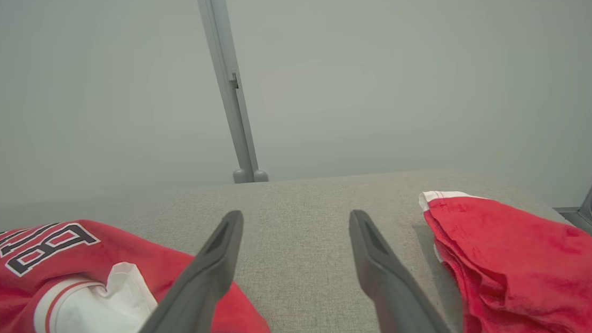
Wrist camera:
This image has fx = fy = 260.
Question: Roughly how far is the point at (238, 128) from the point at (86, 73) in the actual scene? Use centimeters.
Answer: 41

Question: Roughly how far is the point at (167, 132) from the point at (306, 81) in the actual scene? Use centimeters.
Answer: 41

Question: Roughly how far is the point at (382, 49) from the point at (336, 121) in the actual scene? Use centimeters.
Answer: 19

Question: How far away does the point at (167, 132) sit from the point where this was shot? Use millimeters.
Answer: 744

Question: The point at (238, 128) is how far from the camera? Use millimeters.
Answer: 734

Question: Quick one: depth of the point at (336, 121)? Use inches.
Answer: 27

